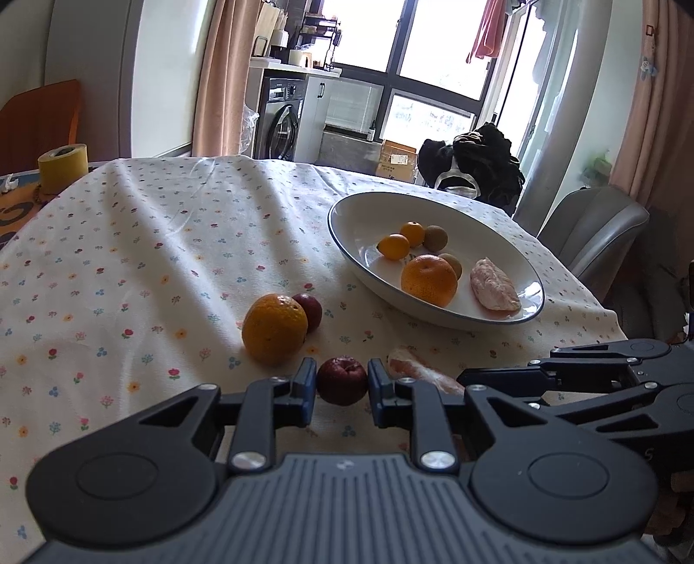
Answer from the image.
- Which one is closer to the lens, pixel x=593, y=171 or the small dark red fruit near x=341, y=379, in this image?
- The small dark red fruit near x=341, y=379
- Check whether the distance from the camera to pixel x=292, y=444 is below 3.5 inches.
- No
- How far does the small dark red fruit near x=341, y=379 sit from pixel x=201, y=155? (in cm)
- 119.7 centimetres
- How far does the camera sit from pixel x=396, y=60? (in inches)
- 85.5 inches
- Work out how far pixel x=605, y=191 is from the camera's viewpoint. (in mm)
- 889 millimetres
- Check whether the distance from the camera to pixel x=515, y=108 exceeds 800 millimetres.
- Yes
